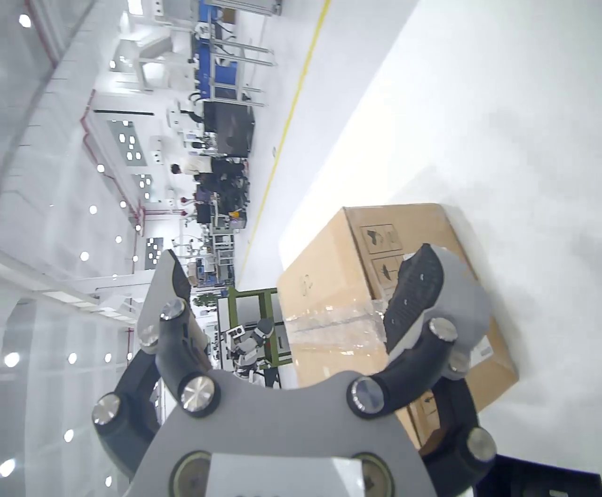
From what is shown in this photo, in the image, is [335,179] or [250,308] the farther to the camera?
[250,308]

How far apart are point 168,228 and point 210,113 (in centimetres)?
387.8

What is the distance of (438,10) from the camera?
276 mm

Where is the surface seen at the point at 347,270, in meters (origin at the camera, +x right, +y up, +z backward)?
(0.065, -0.035, -0.267)

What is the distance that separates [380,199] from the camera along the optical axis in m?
0.428

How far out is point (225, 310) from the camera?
215.3cm

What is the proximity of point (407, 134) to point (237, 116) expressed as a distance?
4279mm

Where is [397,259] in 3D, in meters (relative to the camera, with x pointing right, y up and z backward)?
(0.117, -0.020, -0.249)

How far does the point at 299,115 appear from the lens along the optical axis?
94.10 inches

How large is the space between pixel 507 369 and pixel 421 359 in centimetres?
29.2

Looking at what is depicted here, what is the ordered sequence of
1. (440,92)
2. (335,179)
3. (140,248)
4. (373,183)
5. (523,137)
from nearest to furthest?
1. (523,137)
2. (440,92)
3. (373,183)
4. (335,179)
5. (140,248)

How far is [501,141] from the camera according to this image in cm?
23.4

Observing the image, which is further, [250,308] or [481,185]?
[250,308]

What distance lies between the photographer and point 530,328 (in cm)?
22.3

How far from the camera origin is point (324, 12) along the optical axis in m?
1.741

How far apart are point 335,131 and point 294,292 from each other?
1.655 metres

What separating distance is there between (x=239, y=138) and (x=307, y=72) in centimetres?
231.1

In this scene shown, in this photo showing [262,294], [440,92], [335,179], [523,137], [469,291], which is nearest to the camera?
[469,291]

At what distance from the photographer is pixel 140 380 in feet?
0.234

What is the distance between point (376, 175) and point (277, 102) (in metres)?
3.199

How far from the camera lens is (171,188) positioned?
20.857 feet

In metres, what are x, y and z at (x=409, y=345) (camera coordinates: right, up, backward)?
(0.038, -0.034, -0.071)

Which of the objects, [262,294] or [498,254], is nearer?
[498,254]
